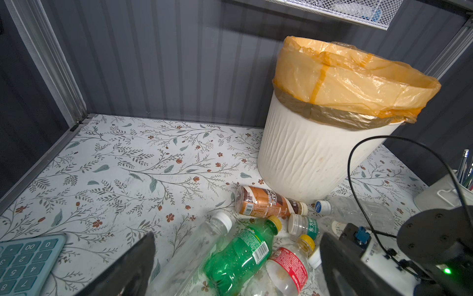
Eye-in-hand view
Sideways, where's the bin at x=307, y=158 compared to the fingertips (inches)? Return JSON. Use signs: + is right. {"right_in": 5.6}
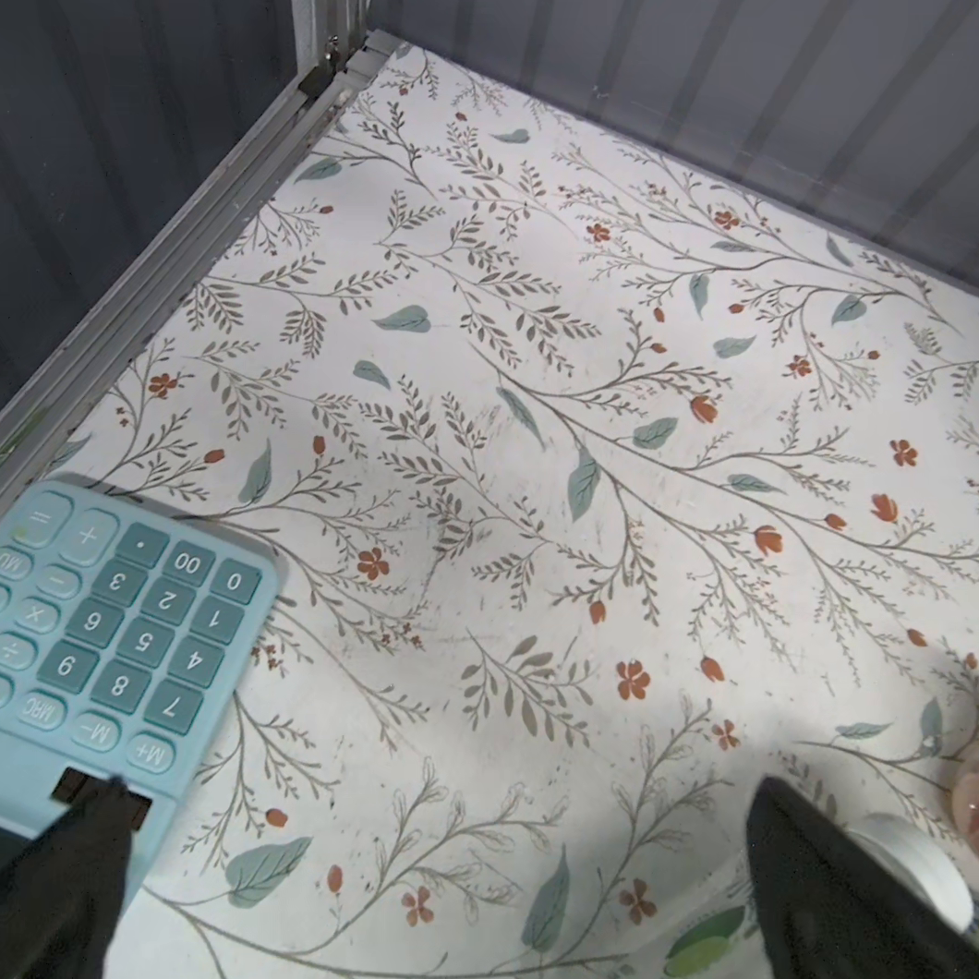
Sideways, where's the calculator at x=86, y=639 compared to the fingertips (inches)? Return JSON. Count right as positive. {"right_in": -5.2}
